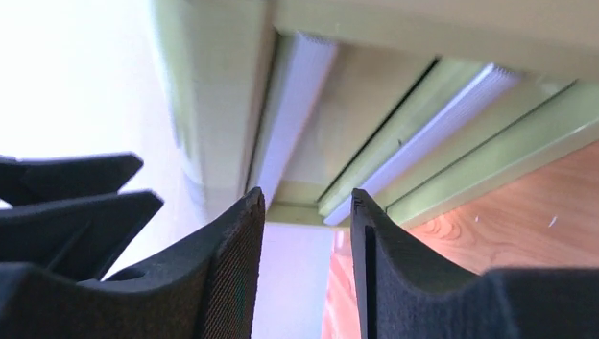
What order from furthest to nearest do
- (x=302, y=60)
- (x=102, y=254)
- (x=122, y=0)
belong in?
(x=122, y=0)
(x=102, y=254)
(x=302, y=60)

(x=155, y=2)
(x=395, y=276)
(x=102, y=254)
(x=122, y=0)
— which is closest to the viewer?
(x=395, y=276)

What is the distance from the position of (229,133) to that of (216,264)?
86 mm

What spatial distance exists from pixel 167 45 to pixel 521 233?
19.4 centimetres

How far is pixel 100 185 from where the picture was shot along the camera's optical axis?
316 millimetres

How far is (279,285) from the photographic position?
0.665 metres

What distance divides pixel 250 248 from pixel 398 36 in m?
0.072

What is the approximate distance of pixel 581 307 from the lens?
31mm

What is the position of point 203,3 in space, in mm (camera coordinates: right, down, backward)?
(-23, -40, -99)

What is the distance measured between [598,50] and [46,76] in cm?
64.5

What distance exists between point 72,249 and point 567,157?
0.253m

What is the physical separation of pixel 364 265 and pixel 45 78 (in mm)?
617

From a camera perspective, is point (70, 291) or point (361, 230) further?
point (361, 230)

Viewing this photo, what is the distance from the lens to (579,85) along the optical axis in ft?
0.536

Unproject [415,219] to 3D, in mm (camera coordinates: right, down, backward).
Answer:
(89, 38, -312)

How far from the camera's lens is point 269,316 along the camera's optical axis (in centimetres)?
67.1

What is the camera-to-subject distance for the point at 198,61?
11.9cm

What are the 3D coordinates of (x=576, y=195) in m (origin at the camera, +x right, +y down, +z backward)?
(0.125, 0.012, -0.178)

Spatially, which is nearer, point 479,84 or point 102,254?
point 479,84

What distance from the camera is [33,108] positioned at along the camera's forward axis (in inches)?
22.96

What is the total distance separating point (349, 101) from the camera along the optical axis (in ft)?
0.579

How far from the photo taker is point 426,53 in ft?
0.374
